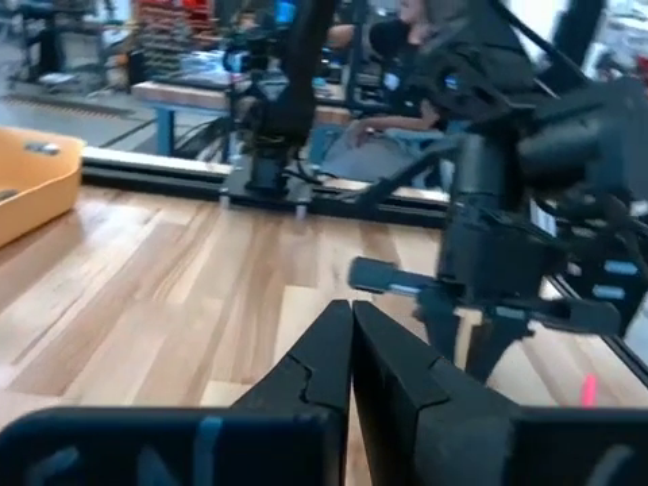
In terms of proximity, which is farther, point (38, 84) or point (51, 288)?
point (38, 84)

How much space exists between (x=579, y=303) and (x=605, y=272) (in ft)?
1.35

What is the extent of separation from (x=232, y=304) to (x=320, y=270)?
114mm

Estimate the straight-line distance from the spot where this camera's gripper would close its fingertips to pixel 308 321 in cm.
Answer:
28.8

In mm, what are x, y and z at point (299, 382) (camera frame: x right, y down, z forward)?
(-4, 21, 65)

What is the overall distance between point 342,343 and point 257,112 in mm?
534

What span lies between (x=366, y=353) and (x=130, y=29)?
540.0cm

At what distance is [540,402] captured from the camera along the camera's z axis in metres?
0.34

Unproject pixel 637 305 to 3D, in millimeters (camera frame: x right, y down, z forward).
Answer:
(472, 95, 658)

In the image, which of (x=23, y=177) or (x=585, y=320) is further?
(x=23, y=177)

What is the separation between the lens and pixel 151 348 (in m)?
0.33

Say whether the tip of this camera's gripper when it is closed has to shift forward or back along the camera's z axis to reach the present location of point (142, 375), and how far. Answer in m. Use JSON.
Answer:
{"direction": "forward", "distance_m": 0.197}

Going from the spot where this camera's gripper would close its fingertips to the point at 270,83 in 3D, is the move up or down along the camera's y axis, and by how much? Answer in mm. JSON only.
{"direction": "up", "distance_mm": 224}

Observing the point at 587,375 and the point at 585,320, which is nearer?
the point at 585,320

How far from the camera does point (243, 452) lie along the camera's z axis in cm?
3.5

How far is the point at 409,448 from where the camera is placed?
6.3 cm

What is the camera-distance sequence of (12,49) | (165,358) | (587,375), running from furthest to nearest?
(12,49)
(587,375)
(165,358)

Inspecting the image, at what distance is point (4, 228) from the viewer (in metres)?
0.42

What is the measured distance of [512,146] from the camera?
301 mm

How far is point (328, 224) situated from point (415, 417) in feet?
1.76

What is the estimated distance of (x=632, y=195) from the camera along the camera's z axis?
261mm

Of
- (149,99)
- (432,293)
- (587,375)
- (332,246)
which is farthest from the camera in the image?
(149,99)

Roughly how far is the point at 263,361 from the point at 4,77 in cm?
574.3

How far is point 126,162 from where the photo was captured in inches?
26.34

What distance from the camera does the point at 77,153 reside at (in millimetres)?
522

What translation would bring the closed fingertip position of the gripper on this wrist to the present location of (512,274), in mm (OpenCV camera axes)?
(116, 1, 180)

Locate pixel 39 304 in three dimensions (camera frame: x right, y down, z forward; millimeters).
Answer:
(-238, 52, 359)
